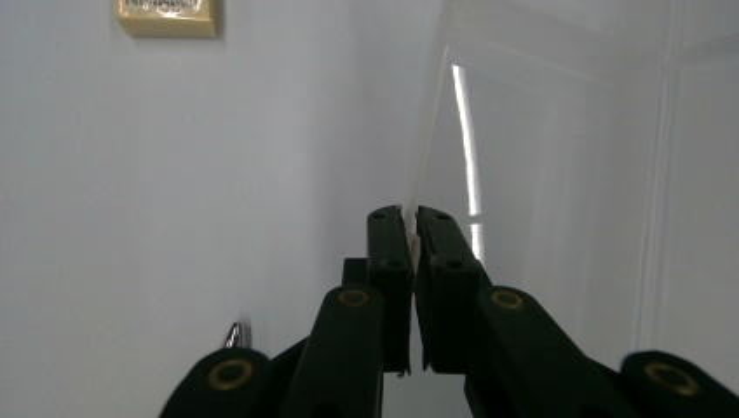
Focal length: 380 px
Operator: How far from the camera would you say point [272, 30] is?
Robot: Approx. 6.2 in.
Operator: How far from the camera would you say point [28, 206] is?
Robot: Approx. 5.2 in.
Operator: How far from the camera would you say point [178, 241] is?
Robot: Approx. 5.5 in.
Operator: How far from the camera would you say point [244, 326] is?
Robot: Approx. 5.4 in.
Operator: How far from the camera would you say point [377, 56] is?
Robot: Approx. 6.5 in.
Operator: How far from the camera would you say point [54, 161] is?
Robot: Approx. 5.3 in.
